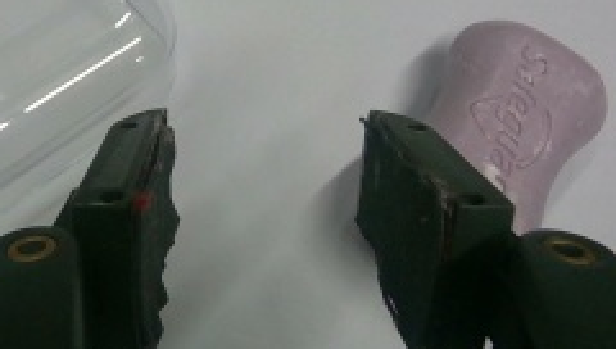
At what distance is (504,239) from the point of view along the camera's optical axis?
0.080m

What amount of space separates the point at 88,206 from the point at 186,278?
89mm

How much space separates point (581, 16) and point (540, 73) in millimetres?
74

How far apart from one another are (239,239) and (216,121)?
0.129 ft

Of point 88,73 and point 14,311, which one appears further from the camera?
point 88,73

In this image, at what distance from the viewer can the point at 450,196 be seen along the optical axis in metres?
0.080

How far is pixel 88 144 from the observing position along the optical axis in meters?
0.165

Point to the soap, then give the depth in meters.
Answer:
(519,121), 0.165 meters

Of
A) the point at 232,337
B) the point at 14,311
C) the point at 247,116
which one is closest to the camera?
the point at 14,311

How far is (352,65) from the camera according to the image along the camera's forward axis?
0.198 meters

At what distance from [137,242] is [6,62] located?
12.9cm

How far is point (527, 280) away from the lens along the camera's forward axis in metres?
0.074

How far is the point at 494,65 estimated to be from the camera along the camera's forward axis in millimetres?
173

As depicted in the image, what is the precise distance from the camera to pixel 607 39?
0.228 meters

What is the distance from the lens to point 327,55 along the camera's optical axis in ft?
0.647

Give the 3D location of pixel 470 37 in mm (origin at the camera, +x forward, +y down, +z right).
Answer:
(183, -43, 50)

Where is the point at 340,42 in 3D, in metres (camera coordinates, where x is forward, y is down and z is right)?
(0.200, -0.047, 0.011)

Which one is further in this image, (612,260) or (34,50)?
(34,50)
